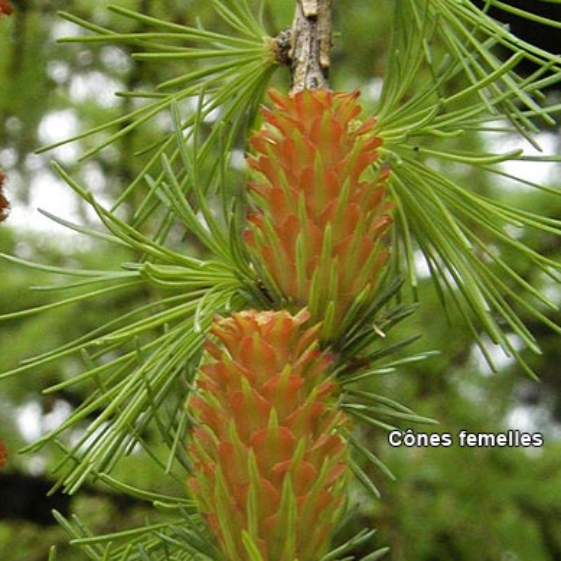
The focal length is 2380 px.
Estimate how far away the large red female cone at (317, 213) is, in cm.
22.0
